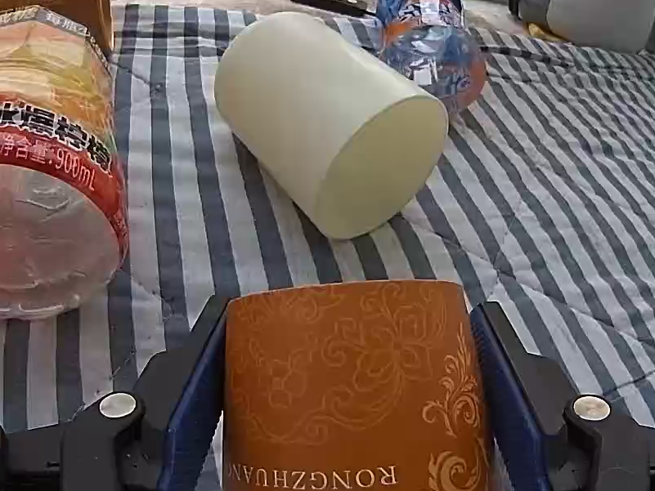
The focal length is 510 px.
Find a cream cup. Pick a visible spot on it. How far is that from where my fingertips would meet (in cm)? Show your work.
Where the fingertips would meet: pixel (353, 305), depth ≈ 13.1 cm
Cream cup: pixel (329, 124), depth ≈ 18.0 cm
Forward = object depth - fingertip depth = 18.0 - 13.1 = 4.9 cm
Right of the fingertips ≈ -0.9 cm
Down from the fingertips ≈ -5.3 cm
Straight-line distance = √(forward² + right² + down²) = √(4.9² + (-0.9)² + (-5.3)²) = 7.3 cm
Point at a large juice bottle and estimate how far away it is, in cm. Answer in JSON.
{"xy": [18, 165], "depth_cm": 12.1}
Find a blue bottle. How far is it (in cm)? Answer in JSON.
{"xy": [431, 38], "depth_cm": 28.1}
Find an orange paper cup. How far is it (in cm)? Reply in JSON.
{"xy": [361, 467], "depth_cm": 7.1}
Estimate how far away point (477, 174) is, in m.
0.29
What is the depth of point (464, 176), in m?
0.28
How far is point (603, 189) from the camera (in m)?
0.30
